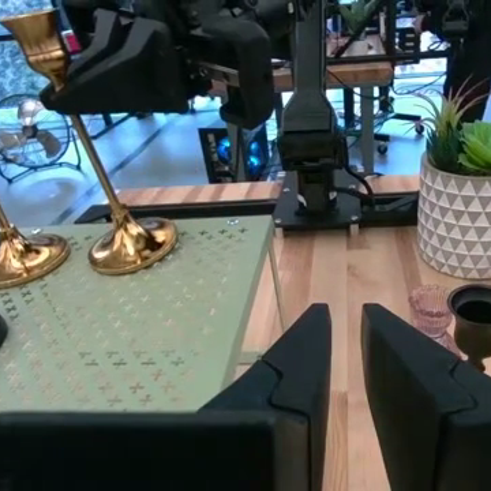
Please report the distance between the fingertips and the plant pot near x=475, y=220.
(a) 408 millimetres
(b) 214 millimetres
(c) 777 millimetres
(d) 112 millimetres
(a) 408 millimetres

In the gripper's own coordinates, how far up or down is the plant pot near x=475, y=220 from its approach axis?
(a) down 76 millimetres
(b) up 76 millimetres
(a) down 76 millimetres

